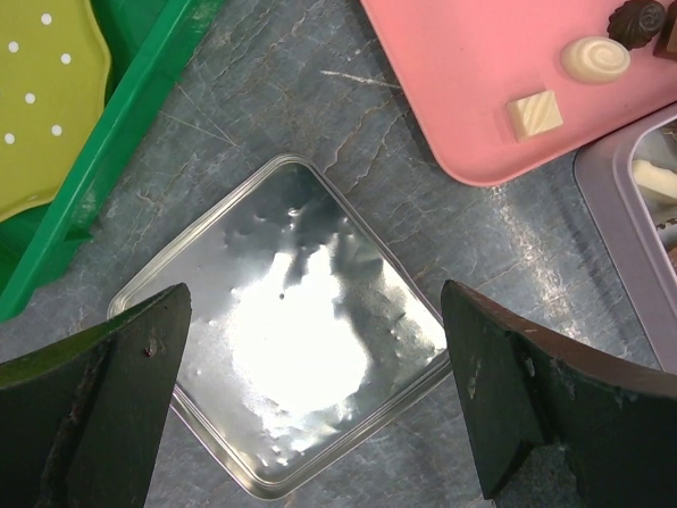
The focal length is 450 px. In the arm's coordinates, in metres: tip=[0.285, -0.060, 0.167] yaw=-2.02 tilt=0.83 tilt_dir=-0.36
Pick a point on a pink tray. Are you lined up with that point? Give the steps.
Pink tray: pixel (474, 33)
Going straight down, the gripper lands at: (340, 252)
Offset right in the image: about 0.086 m
Offset up in the image: about 0.140 m
Image right, in the arm's axes = (cos(yaw), sin(yaw)) = (cos(-2.02), sin(-2.02)) = (-0.434, -0.901)
Image up, in the arm's axes = (-sin(yaw), cos(yaw)) = (0.901, -0.434)
Move = offset right * image right + offset up * image up = 0.086 * (-0.434, -0.901) + 0.140 * (0.901, -0.434) = (0.089, -0.138) m
Goal = tip + move = (0.285, -0.060) + (0.089, -0.138) = (0.374, -0.198) m
Length of the move = sqrt(0.089^2 + (-0.138)^2) = 0.164 m
Lined up (within 0.02 m)? 0.164 >= 0.02, so no
